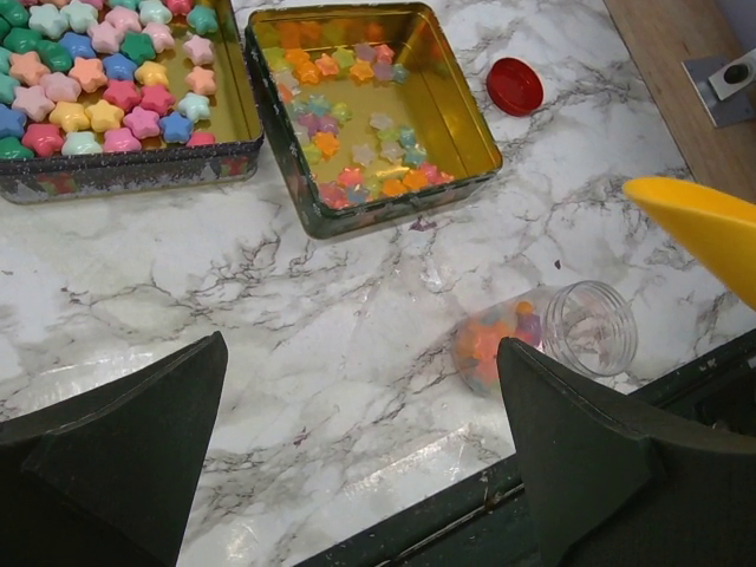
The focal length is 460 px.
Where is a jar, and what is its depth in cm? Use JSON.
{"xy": [579, 324], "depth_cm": 29.0}
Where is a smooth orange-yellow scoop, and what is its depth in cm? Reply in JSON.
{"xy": [712, 223], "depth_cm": 18.3}
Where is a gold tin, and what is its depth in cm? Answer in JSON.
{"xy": [434, 103], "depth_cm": 43.7}
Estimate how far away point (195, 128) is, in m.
0.353
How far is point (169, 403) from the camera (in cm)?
10.9
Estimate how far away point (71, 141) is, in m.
0.309
